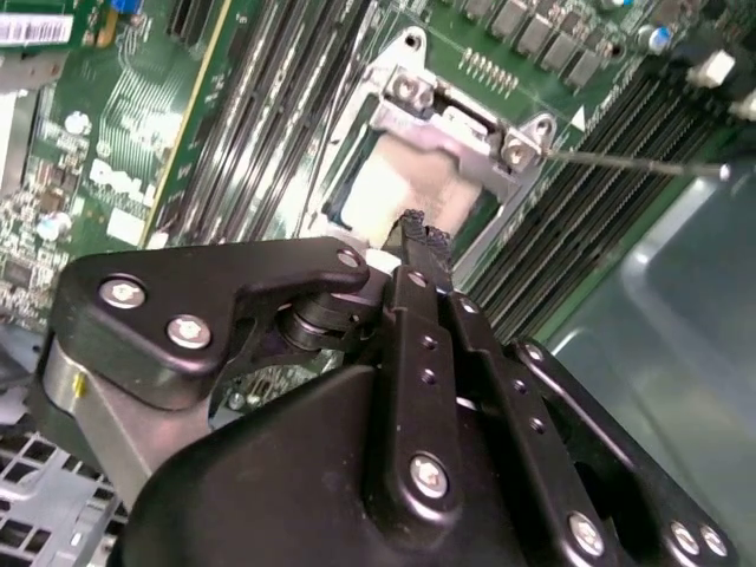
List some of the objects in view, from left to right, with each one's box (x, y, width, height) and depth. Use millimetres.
- green circuit motherboard: [0, 0, 697, 330]; 174 mm
- green expansion card: [0, 0, 750, 330]; 150 mm
- black memory slot: [471, 80, 176, 224]; 174 mm
- black memory slot: [489, 103, 183, 223]; 182 mm

